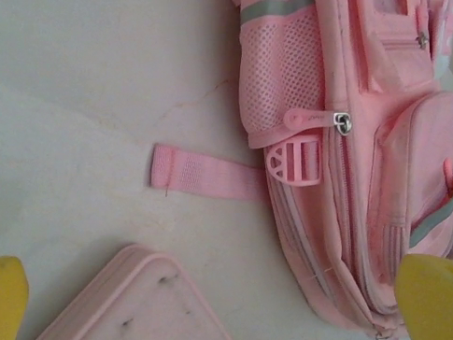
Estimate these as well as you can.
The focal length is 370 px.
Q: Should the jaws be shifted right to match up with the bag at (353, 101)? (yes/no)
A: Yes
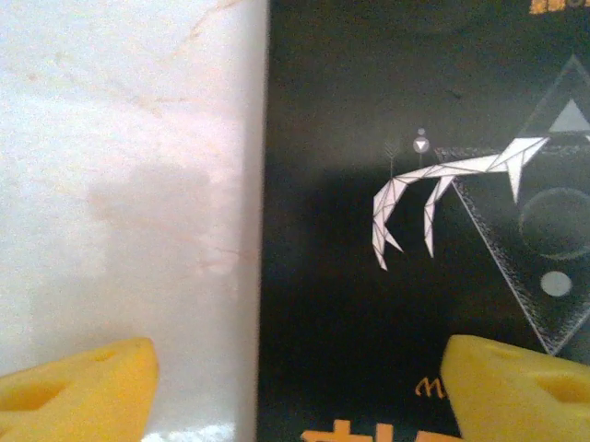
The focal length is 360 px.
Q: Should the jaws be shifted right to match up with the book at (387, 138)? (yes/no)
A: Yes
